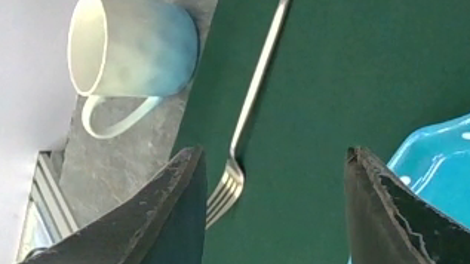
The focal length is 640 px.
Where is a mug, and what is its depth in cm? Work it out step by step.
Location: (134, 34)
Edges: (68, 61), (190, 76)
Apparent size = sqrt((190 - 68)**2 + (76 - 61)**2) = 123 px
Actual size ~ 10.9 cm
Distance = focal length * actual size / apparent size = 640 * 10.9 / 123 = 56.7 cm
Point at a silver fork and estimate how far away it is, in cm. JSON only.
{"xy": [226, 196], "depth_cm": 50.8}
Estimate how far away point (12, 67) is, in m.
0.829
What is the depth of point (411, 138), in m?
0.335
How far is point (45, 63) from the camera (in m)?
0.848
